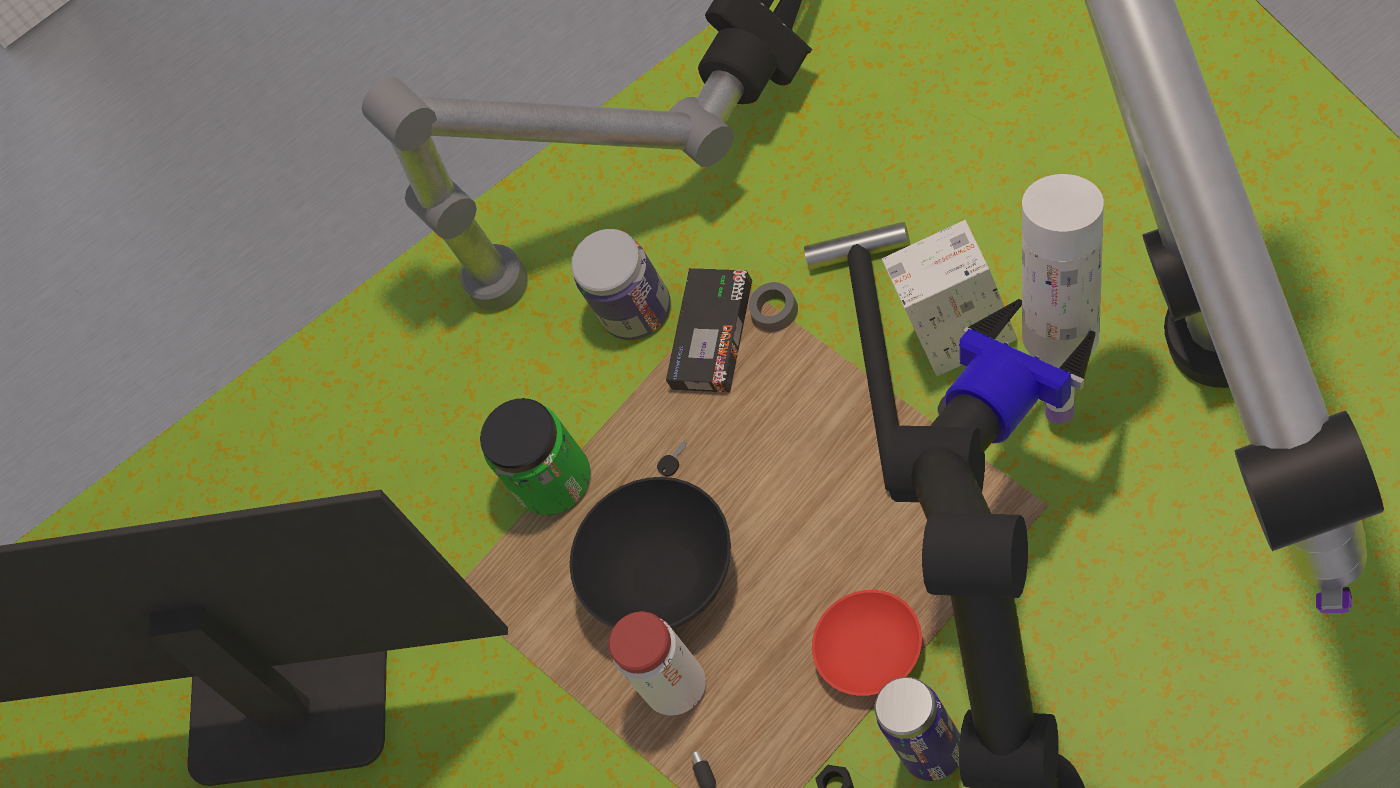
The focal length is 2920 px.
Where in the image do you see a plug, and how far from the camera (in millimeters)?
(703, 771), 2900 millimeters

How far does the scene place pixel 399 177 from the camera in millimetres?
4480

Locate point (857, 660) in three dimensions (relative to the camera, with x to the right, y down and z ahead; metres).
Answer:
(0.158, 0.267, 2.920)

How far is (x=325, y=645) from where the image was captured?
115.71 inches

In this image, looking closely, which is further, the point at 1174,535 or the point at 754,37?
the point at 754,37

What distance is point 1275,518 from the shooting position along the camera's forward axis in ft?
7.868

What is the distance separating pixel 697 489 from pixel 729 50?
0.480m

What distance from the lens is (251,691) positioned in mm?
2975

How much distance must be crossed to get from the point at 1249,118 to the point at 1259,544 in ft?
1.591

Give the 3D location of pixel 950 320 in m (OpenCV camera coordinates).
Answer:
(0.253, -0.074, 2.952)

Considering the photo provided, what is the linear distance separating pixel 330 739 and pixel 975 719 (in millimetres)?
759

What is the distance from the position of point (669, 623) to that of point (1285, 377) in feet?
2.634

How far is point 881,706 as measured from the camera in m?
2.748

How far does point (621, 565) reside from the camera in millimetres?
3034

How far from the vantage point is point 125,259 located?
179.46 inches

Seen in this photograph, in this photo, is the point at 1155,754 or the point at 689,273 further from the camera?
the point at 689,273

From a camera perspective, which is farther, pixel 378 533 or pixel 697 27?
pixel 697 27

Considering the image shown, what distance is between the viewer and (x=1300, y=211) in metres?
3.005

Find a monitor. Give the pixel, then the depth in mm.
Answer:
(240, 625), 2886 mm
